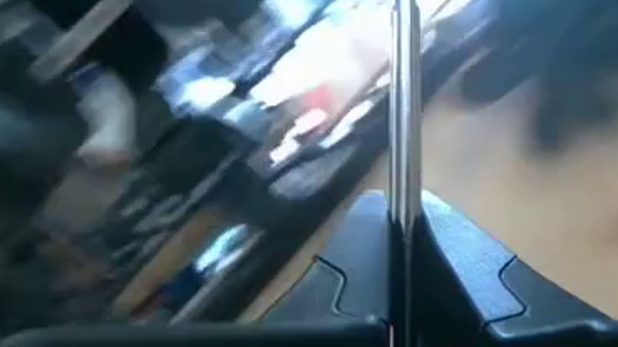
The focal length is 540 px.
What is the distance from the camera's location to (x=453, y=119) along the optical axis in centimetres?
39.9

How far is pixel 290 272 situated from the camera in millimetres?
456

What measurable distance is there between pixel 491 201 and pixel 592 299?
99mm

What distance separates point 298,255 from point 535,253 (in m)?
0.268

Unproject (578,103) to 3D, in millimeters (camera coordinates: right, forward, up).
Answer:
(136, 261, 35)

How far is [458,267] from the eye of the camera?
7.1 centimetres

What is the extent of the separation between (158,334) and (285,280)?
42.4 centimetres

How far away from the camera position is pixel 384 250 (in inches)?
3.09

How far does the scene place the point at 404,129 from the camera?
9.3cm

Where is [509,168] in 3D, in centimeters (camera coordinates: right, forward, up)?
(10.6, 28.0, 0.2)

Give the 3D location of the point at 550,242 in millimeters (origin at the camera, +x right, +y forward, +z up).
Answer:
(97, 214, -28)

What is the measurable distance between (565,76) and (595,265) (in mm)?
138

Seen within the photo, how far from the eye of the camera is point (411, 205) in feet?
0.314

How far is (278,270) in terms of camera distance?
1.546 ft

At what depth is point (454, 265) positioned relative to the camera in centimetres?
7.2

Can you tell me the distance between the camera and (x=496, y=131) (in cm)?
32.1
